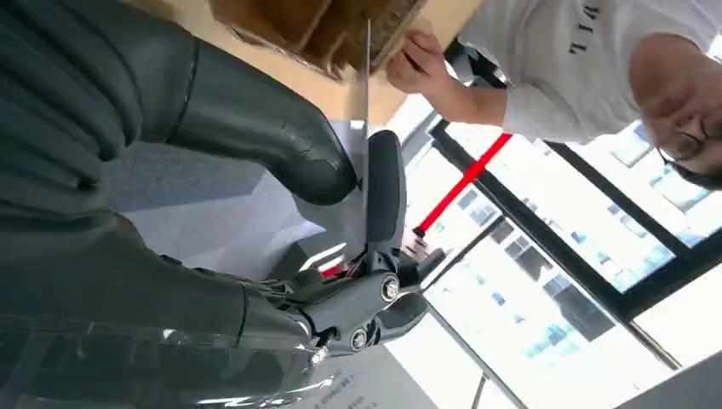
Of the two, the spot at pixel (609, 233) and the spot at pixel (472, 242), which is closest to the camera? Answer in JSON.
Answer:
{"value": "spot at pixel (609, 233)"}
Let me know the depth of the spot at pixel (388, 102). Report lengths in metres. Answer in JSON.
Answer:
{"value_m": 0.69}
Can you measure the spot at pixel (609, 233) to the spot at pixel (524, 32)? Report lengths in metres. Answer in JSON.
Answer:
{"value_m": 2.98}
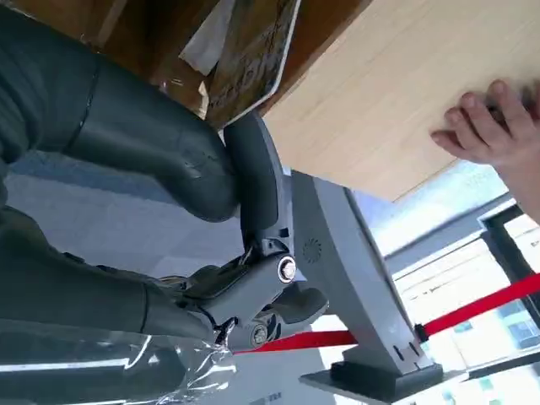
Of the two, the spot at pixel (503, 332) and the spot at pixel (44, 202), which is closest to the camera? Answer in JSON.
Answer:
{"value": "spot at pixel (44, 202)"}
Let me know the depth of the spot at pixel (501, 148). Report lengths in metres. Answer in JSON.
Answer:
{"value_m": 0.44}
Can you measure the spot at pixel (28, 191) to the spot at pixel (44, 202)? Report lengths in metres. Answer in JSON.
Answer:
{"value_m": 0.09}
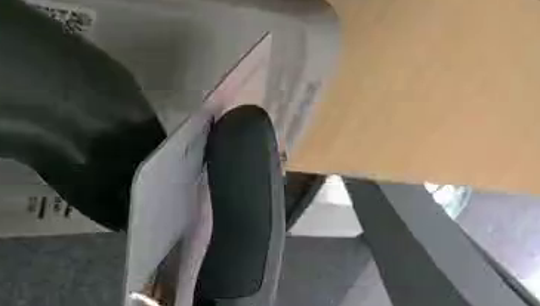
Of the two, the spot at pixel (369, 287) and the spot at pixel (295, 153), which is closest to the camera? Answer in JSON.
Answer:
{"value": "spot at pixel (295, 153)"}
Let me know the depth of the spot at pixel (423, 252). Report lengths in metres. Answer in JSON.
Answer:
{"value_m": 1.36}
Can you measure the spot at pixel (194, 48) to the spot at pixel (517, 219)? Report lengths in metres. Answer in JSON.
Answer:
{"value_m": 2.34}
